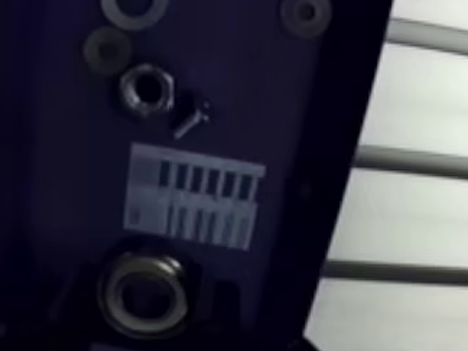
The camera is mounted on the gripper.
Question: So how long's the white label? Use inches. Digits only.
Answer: 1.9

